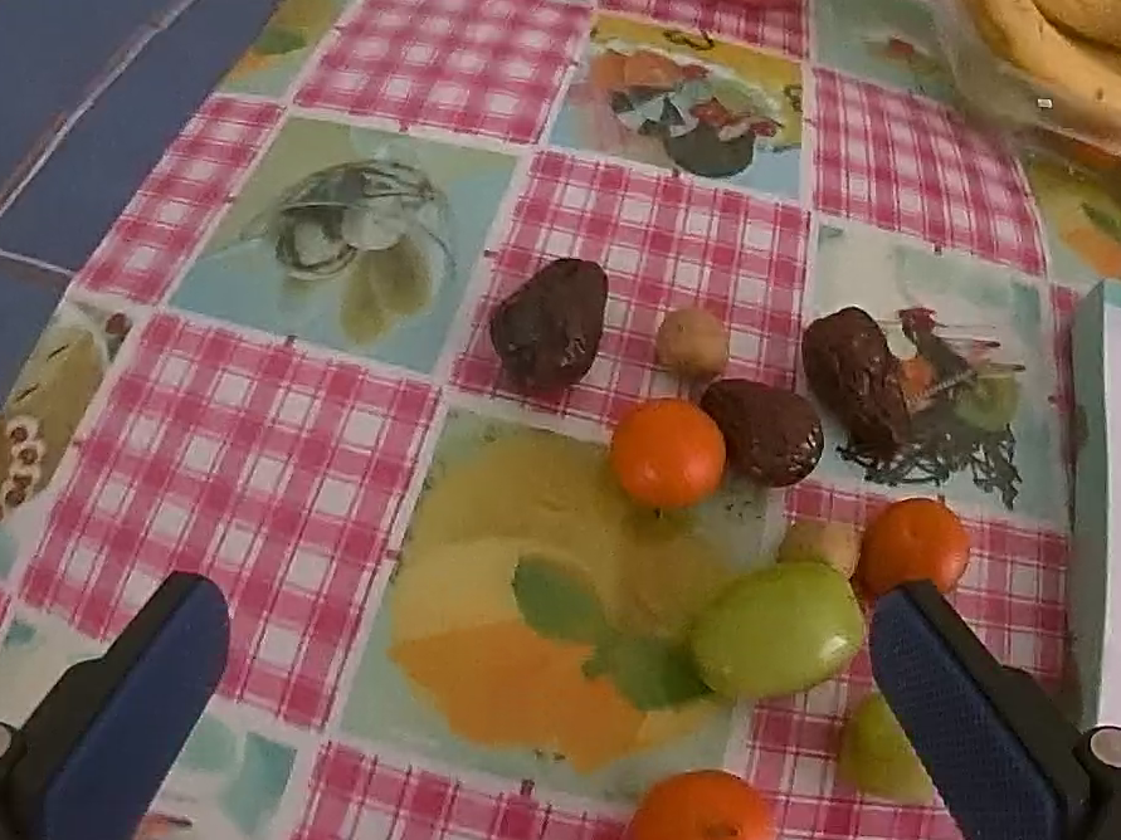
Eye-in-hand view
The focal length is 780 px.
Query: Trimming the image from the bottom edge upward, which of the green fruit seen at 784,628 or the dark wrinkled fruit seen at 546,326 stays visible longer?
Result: the dark wrinkled fruit
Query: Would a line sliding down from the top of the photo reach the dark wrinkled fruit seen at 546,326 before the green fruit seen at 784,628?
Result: yes
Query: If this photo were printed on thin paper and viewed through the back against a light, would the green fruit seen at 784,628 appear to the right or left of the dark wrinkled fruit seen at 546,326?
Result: left
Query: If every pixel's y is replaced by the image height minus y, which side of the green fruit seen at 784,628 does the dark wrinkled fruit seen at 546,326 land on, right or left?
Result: left
